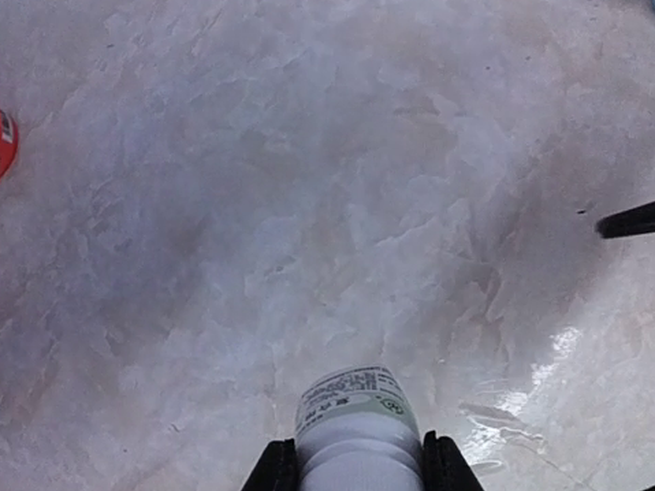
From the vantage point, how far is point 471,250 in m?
0.26

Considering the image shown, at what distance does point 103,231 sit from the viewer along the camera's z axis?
25.9 centimetres

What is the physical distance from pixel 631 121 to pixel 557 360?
6.30 inches

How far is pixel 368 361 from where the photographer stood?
25.2 cm

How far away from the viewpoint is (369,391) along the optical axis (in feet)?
0.34

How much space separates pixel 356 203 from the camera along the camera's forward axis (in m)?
0.26

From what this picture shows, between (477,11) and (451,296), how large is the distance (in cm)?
17.7

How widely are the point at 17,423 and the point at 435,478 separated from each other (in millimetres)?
285

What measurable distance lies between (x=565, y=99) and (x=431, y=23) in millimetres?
95

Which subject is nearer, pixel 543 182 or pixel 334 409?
pixel 334 409

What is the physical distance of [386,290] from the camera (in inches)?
10.03

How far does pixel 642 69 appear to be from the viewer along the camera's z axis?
0.869 feet

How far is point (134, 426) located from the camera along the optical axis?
0.25 m

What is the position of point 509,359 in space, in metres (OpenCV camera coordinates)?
(0.100, 0.064, 0.251)

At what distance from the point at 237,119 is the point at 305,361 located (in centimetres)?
13.8

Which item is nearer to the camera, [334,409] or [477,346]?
[334,409]

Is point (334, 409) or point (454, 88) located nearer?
point (334, 409)

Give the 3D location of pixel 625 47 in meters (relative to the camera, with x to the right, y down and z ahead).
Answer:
(0.203, -0.134, 0.266)

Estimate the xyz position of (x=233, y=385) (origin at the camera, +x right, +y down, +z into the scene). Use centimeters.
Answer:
(-5.1, 7.5, 25.1)

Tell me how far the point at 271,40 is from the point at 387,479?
0.836ft

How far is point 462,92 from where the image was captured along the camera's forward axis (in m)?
0.26
